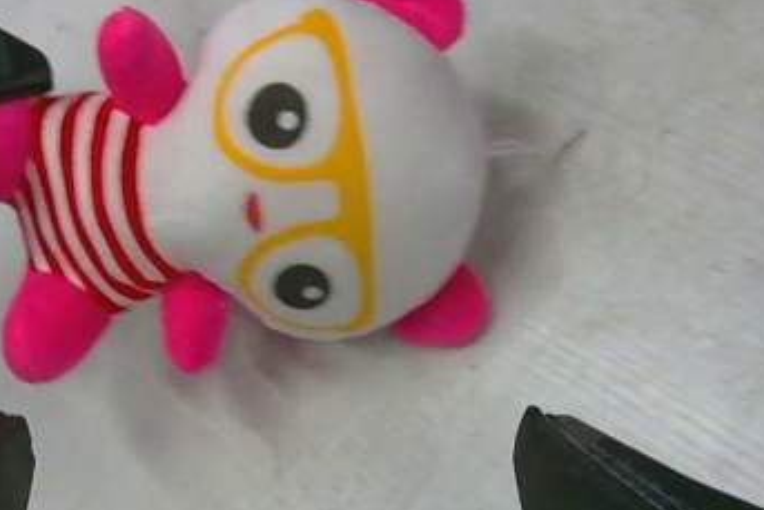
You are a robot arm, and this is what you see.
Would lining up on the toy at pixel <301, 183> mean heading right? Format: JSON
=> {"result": true}
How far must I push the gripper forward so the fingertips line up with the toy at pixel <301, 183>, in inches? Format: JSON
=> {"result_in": 4.9}
